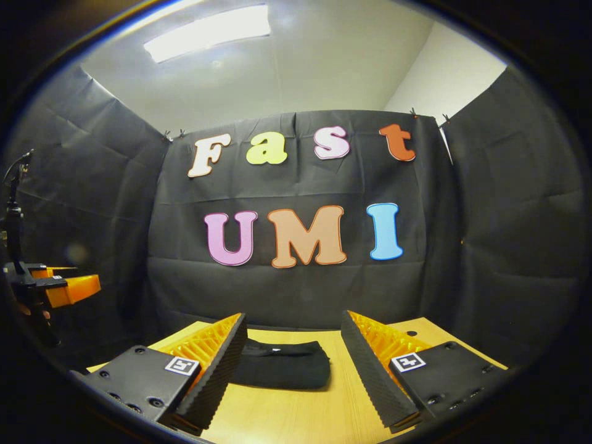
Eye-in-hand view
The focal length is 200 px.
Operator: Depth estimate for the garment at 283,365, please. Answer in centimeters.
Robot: 45.1
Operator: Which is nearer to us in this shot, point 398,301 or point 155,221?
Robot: point 398,301
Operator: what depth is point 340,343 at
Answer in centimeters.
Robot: 61.2
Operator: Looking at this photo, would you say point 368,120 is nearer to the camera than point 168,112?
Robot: Yep.
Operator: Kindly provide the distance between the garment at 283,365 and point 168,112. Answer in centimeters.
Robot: 286.3
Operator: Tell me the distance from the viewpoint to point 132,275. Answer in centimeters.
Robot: 82.3
